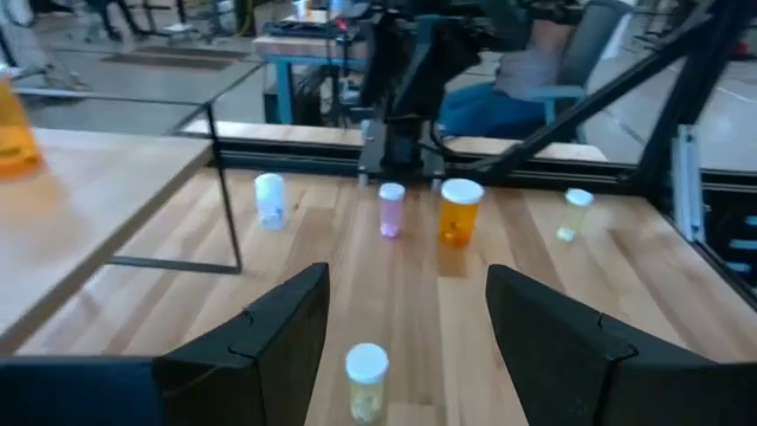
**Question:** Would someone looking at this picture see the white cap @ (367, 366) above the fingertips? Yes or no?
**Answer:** no

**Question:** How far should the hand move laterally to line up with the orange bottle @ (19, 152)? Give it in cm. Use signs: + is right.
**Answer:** -26.0

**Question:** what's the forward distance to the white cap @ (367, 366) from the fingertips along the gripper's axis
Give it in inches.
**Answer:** 4.0

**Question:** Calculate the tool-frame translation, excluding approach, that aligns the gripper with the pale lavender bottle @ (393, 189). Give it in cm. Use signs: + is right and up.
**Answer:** (0.3, -6.5)

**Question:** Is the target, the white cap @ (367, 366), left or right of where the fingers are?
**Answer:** left

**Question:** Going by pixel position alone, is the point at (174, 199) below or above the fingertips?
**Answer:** above

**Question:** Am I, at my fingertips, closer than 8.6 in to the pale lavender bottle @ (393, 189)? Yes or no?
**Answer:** no

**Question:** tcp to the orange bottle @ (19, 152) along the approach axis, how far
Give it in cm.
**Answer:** 16.3

